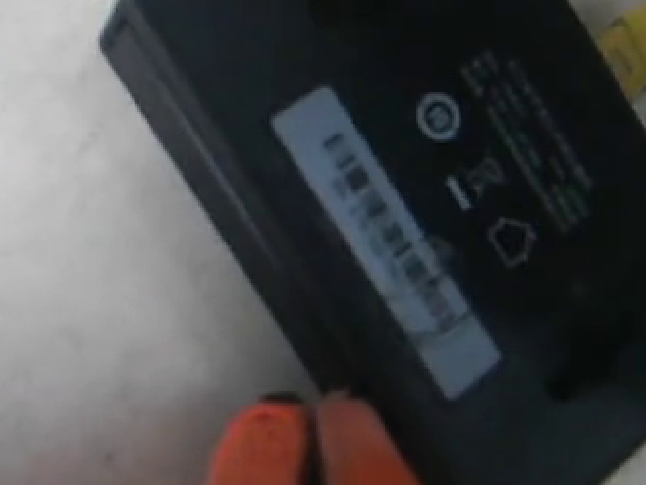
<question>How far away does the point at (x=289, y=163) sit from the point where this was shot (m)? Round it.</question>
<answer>0.11 m</answer>
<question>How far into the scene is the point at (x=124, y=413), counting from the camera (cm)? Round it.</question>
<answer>12 cm</answer>
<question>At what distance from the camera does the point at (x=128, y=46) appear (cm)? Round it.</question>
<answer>11 cm</answer>
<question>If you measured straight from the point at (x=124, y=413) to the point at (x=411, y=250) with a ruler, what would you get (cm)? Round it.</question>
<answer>4 cm</answer>
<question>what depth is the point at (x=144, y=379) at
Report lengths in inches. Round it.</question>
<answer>5 in</answer>
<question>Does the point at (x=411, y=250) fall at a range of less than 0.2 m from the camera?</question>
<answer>Yep</answer>
